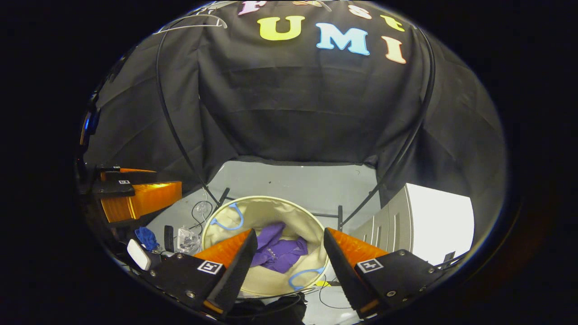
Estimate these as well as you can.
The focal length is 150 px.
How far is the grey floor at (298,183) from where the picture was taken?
41.5 in or so.
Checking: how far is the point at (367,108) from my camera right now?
The point at (367,108) sits about 33.6 in away.
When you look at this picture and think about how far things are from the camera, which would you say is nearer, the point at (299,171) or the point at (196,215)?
the point at (196,215)
